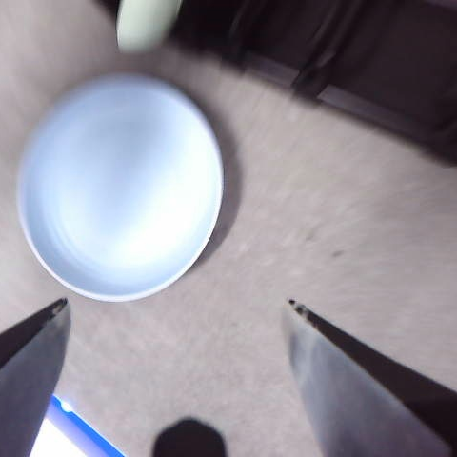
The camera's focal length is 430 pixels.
sideways and up-down end effector shift to the rack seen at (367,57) (cm; use signs: + is left and up)	-14.5, 7.4
sideways offset of the blue plate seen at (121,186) from fingertips (cm; count left as positive)	5.9
fingertip plane to the blue plate (cm)	28.6
